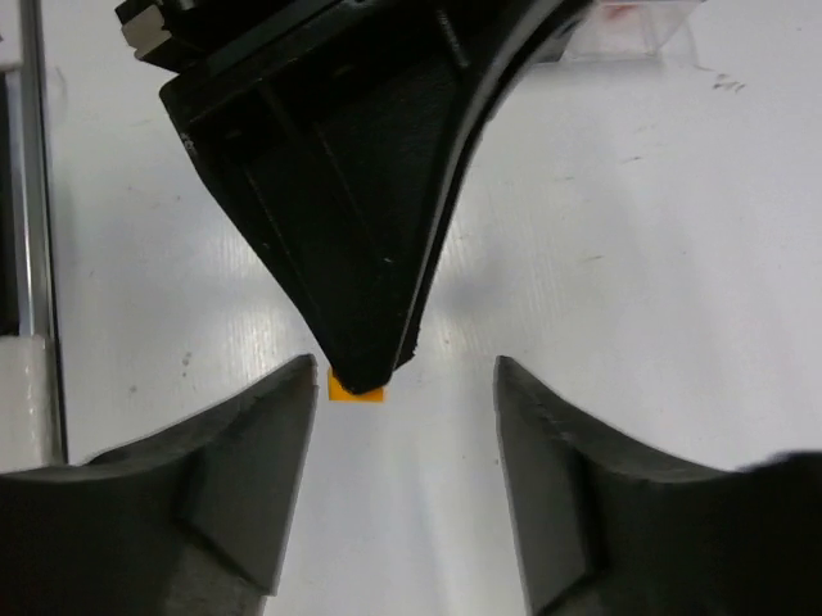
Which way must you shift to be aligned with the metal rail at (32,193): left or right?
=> left
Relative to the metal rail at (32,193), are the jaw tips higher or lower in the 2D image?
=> lower
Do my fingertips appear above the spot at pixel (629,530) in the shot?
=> yes
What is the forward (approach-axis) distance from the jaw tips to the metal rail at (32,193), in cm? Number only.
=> 21.0
